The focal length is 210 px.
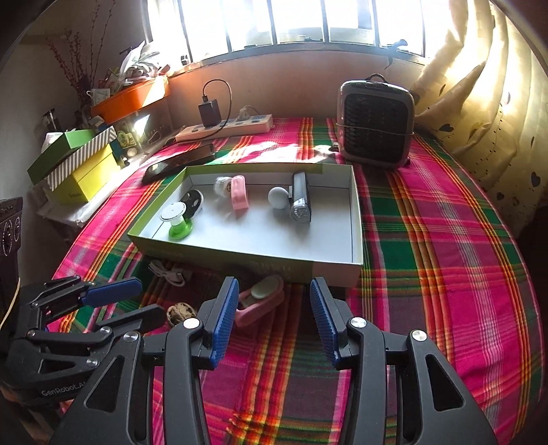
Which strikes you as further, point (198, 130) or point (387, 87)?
point (198, 130)

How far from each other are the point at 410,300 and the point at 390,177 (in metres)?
0.196

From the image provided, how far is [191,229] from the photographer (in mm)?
241

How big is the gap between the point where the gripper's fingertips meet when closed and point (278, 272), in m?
0.043

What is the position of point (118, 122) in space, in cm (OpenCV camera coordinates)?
(-49.1, -34.1, 47.2)

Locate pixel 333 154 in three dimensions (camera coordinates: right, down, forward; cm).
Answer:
(10.4, -12.8, 33.4)

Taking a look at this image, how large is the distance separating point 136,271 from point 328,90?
23.34 inches

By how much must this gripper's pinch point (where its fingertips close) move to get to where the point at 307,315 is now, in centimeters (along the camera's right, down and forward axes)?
(2.7, 3.3, 3.1)

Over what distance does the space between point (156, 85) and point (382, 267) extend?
0.711 meters

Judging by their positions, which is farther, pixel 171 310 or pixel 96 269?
pixel 96 269

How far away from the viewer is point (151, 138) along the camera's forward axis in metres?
0.551

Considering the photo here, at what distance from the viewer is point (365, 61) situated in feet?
1.236

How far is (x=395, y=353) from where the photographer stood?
61 mm

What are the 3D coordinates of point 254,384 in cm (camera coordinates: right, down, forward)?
(-1.3, 11.4, 12.5)

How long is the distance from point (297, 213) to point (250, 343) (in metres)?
0.136

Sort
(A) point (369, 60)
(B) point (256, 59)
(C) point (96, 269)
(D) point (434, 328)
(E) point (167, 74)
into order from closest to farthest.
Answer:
(D) point (434, 328)
(C) point (96, 269)
(A) point (369, 60)
(B) point (256, 59)
(E) point (167, 74)

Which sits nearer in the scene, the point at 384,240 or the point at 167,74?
the point at 384,240

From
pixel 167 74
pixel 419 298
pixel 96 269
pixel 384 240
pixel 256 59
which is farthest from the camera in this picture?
pixel 167 74

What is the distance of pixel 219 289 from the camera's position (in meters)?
0.187

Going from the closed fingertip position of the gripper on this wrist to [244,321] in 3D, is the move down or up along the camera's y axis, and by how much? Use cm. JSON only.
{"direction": "down", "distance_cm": 3.3}

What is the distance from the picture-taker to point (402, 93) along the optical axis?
20.4cm

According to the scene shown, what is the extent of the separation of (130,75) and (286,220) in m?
0.602

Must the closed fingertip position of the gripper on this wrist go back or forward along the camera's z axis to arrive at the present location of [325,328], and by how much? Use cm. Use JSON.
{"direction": "back", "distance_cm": 4.6}

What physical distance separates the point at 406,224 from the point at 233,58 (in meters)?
0.616

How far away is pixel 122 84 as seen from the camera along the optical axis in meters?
0.368

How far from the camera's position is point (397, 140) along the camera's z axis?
24.5cm

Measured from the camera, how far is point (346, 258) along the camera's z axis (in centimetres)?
19.0
